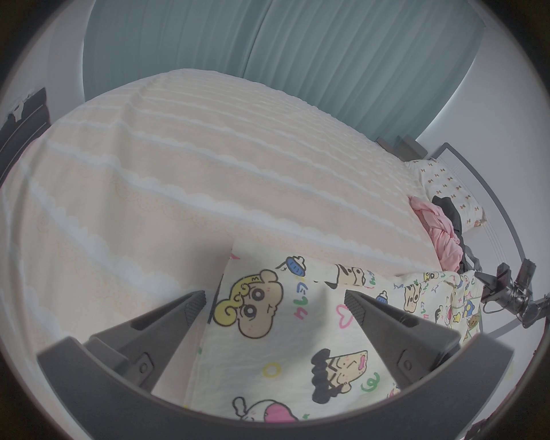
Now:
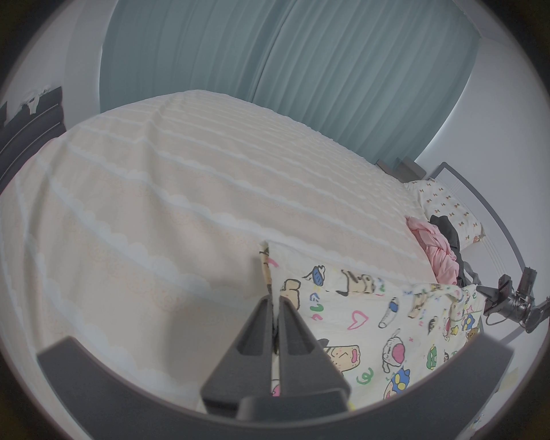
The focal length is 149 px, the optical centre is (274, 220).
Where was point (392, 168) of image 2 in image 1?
[392, 146]
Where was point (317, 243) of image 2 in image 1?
[314, 224]
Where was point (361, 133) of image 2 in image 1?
[360, 109]
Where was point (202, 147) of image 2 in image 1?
[181, 122]
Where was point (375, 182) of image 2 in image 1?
[376, 159]
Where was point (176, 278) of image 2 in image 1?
[142, 277]
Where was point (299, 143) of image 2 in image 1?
[294, 116]
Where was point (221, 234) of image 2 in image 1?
[196, 219]
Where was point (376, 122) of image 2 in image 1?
[376, 98]
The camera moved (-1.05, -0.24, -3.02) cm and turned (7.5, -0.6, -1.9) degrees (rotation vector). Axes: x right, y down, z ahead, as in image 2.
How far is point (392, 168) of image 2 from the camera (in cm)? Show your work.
Same point in image 1: (392, 146)
Lens distortion: too large to triangulate
Depth by eye ~ 132.1 cm
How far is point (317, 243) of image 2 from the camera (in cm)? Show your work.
Same point in image 1: (314, 224)
Lens distortion: small
Corrected for the turn = (314, 224) rotated by (-7.5, 0.6, 1.9) degrees = (316, 245)
Shift in y = 245 - 243 = 2 px, too small to triangulate
Depth by eye ~ 18.9 cm
